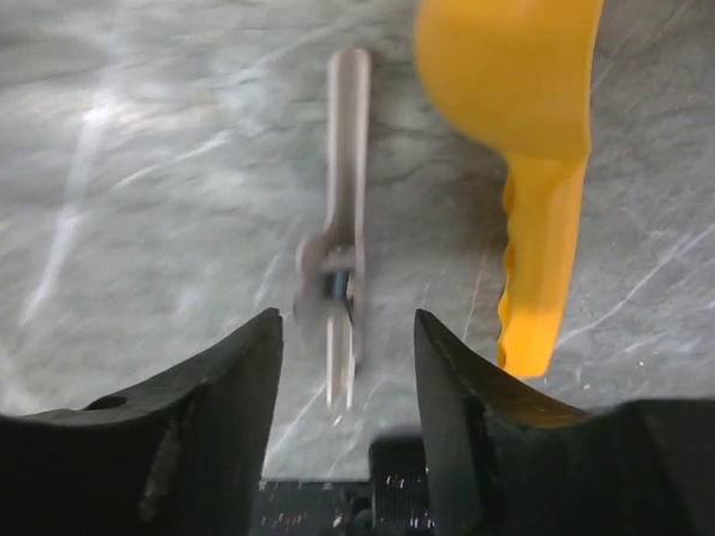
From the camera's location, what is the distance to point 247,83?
5.98 inches

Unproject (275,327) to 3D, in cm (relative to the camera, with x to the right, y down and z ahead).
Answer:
(-2.3, 1.7, 13.5)

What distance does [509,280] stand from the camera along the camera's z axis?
17.7 centimetres

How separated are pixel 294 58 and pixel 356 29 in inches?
0.86

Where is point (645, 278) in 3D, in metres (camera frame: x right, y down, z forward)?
(0.133, 0.005, 0.211)

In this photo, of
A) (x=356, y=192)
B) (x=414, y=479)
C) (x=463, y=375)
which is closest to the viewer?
(x=463, y=375)

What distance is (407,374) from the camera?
230 mm

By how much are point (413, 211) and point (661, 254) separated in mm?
117

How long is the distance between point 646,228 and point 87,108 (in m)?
0.220

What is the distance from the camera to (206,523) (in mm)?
81

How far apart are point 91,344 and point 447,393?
17.6 centimetres

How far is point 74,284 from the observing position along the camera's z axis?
7.32 inches

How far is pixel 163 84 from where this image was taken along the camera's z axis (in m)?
0.150

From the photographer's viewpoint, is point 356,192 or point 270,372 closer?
point 270,372

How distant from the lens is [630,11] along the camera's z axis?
5.90 inches

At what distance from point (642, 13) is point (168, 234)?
0.183 metres

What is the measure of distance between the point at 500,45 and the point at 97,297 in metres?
0.174

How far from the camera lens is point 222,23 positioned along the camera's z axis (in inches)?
5.58

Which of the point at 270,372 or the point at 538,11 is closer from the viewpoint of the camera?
the point at 538,11

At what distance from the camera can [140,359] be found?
8.25 inches

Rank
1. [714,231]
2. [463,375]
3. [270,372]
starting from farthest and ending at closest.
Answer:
1. [714,231]
2. [270,372]
3. [463,375]

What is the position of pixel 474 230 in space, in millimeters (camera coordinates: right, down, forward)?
(48, -15, 189)

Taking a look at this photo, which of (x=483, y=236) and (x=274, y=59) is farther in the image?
(x=483, y=236)
